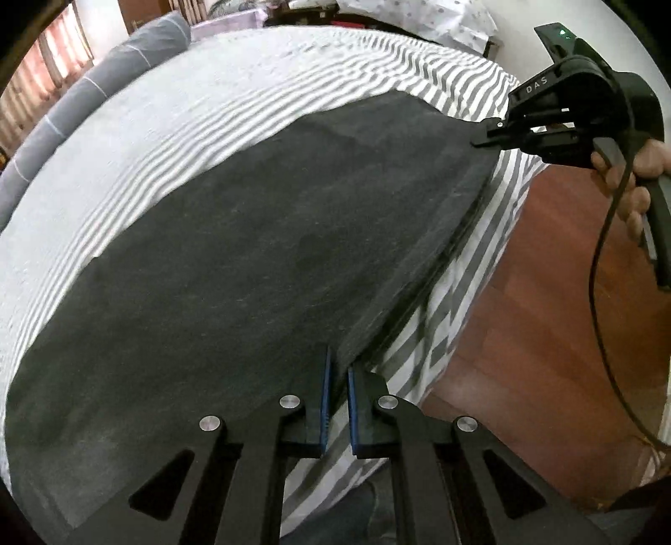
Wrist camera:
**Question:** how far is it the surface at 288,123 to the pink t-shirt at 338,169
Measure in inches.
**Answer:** The camera can't see the pink t-shirt from here.

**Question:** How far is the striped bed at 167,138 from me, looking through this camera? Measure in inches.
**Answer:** In camera coordinates, the striped bed at 167,138 has a depth of 8.2 inches.

